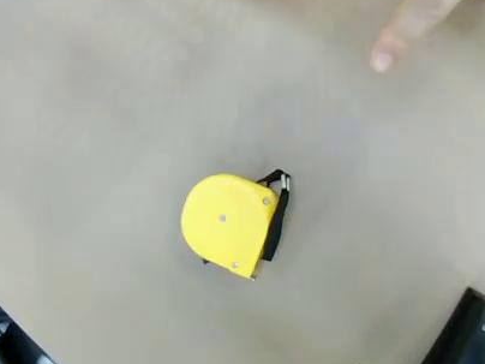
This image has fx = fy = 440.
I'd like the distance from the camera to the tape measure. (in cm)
27.4 centimeters
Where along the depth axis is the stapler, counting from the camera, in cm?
24.8 centimeters
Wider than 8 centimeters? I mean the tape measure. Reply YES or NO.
NO
